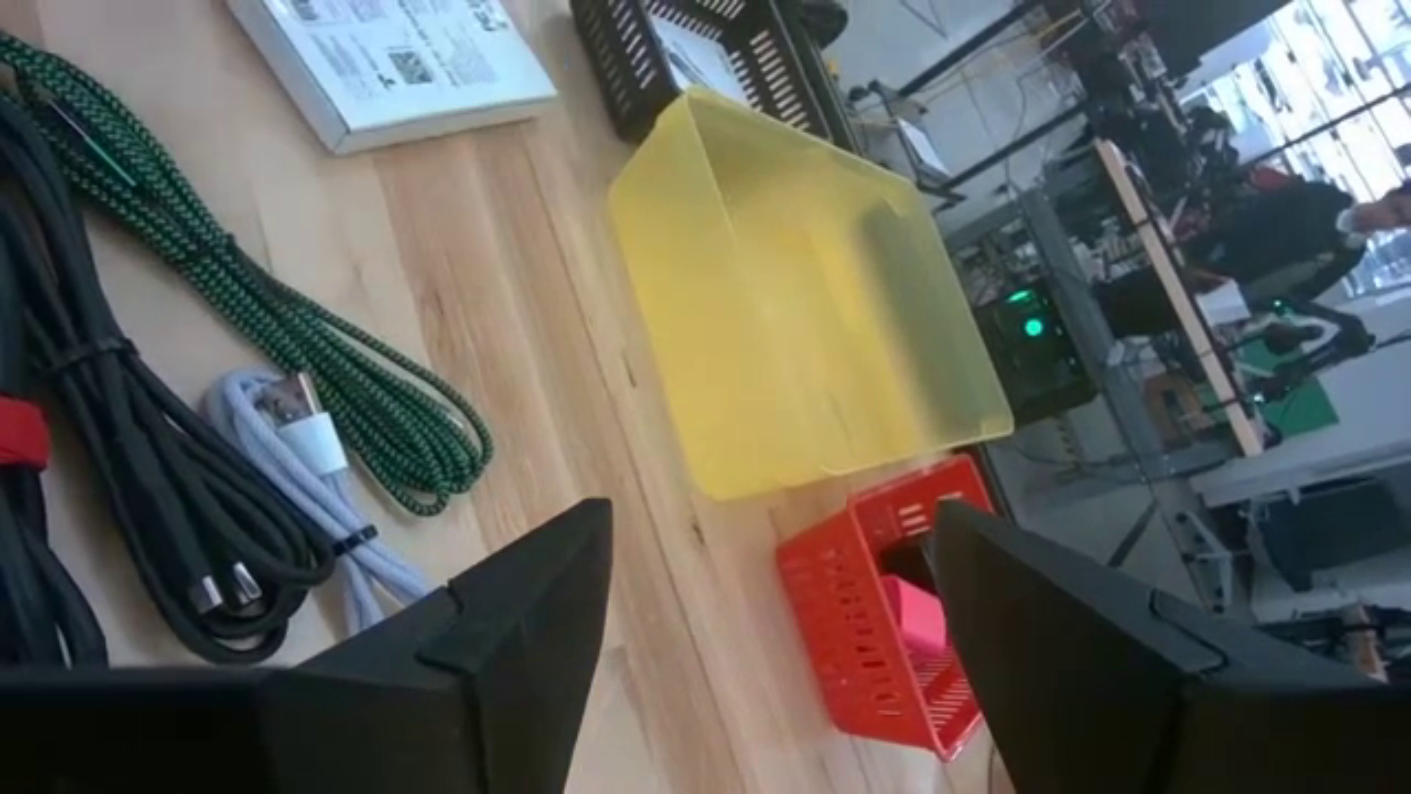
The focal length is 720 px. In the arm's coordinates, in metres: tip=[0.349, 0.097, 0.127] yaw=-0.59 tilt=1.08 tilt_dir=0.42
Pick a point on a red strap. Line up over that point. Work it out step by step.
Red strap: at (23, 420)
Going straight down, the gripper lands at: (374, 635)
Gap right in the image ≈ -0.089 m
Gap up in the image ≈ 0.030 m
Image right, in the arm's axes = (cos(yaw), sin(yaw)) = (cos(-0.59), sin(-0.59)) = (0.831, -0.556)
Image up, in the arm's axes = (-sin(yaw), cos(yaw)) = (0.556, 0.831)
Move = gap right · image right + gap up · image up = -0.089 · (0.831, -0.556) + 0.030 · (0.556, 0.831) = (-0.057, 0.074) m
Goal = tip + move = (0.349, 0.097) + (-0.057, 0.074) = (0.292, 0.171) m
Distance to move = √((-0.057)² + 0.074²) = 0.093 m
Lined up to begin with (within 0.02 m)? 0.093 ≥ 0.02, so no
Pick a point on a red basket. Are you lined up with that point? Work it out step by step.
Red basket: at (898, 695)
Going straight down, the gripper lands at: (374, 635)
Gap right in the image ≈ 0.202 m
Gap up in the image ≈ -0.005 m
Image right, in the arm's axes = (cos(yaw), sin(yaw)) = (cos(-0.59), sin(-0.59)) = (0.831, -0.556)
Image up, in the arm's axes = (-sin(yaw), cos(yaw)) = (0.556, 0.831)
Move = gap right · image right + gap up · image up = 0.202 · (0.831, -0.556) + (-0.005) · (0.556, 0.831) = (0.165, -0.116) m
Goal = tip + move = (0.349, 0.097) + (0.165, -0.116) = (0.514, -0.019) m
Distance to move = √(0.165² + (-0.116)²) = 0.202 m
Lined up (within 0.02 m)? 0.202 ≥ 0.02, so no
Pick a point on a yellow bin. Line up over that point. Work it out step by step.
Yellow bin: at (825, 367)
Going straight down, the gripper lands at: (374, 635)
Gap right in the image ≈ 0.245 m
Gap up in the image ≈ 0.193 m
Image right, in the arm's axes = (cos(yaw), sin(yaw)) = (cos(-0.59), sin(-0.59)) = (0.831, -0.556)
Image up, in the arm's axes = (-sin(yaw), cos(yaw)) = (0.556, 0.831)
Move = gap right · image right + gap up · image up = 0.245 · (0.831, -0.556) + 0.193 · (0.556, 0.831) = (0.311, 0.024) m
Goal = tip + move = (0.349, 0.097) + (0.311, 0.024) = (0.660, 0.121) m
Distance to move = √(0.311² + 0.024²) = 0.312 m
Lined up to begin with (within 0.02 m)? 0.312 ≥ 0.02, so no
